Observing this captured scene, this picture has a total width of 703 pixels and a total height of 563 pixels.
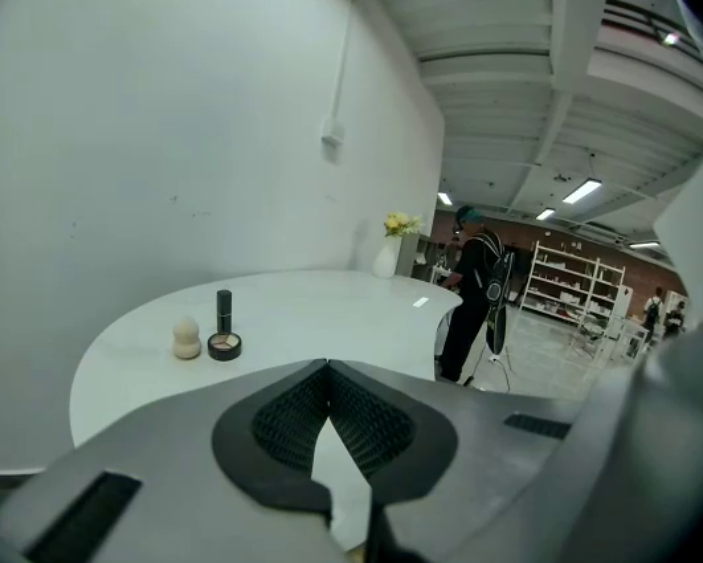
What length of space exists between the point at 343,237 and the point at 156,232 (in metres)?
0.778

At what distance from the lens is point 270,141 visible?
520 mm

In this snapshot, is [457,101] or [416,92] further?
[457,101]

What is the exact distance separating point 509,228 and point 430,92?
464.4cm

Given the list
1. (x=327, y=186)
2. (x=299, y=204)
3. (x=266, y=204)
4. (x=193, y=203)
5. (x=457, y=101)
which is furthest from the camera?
(x=457, y=101)

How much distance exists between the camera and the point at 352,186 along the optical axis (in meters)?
0.925

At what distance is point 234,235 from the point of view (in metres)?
0.535

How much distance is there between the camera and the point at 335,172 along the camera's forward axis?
2.629ft

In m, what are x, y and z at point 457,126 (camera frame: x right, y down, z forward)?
(1.498, -2.040, 2.132)

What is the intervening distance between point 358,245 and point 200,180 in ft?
2.761

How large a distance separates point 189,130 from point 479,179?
510.6cm

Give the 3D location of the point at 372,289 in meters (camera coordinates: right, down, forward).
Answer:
(0.079, 0.030, 0.749)

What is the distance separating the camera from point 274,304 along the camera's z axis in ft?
1.488

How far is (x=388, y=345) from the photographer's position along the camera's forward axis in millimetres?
385

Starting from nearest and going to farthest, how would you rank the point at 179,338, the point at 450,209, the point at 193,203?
the point at 179,338 → the point at 193,203 → the point at 450,209

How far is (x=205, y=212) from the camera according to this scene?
0.441 m

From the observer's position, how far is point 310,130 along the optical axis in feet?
2.049

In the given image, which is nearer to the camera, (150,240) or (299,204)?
(150,240)

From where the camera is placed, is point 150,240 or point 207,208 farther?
point 207,208

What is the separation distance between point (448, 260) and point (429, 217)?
100.38 inches

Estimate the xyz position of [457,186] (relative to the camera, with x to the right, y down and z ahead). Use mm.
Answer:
(2655, -2279, 4379)

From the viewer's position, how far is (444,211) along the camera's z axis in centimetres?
462.1

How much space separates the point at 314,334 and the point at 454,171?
4.646 m
